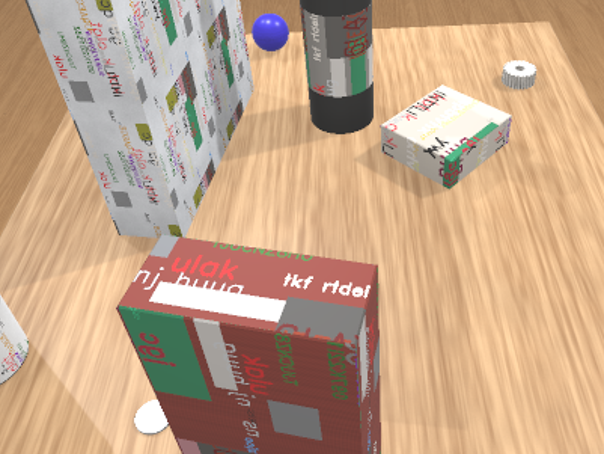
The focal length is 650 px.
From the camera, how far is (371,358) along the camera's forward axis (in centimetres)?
26.8

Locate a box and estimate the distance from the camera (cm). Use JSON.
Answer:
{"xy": [445, 134], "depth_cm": 52.9}

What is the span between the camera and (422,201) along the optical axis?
1.699 ft

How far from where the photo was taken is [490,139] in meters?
0.533

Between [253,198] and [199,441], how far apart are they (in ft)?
0.846

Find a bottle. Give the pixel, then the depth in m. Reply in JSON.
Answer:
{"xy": [335, 2], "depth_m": 0.505}

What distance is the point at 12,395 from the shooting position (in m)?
0.425

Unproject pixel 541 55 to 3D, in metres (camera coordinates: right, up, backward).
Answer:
(0.254, 0.182, -0.664)

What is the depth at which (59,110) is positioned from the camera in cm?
227.1

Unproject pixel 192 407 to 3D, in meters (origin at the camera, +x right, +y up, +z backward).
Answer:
(-0.048, -0.079, -0.291)

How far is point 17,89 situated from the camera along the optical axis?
2.394 metres

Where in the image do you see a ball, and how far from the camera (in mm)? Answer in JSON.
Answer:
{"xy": [270, 32], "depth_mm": 683}

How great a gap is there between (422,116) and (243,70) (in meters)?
0.182

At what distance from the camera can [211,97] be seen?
544mm

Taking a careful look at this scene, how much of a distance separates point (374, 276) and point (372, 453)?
11.6 centimetres

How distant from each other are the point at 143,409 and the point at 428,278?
207 millimetres

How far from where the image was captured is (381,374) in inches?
16.01
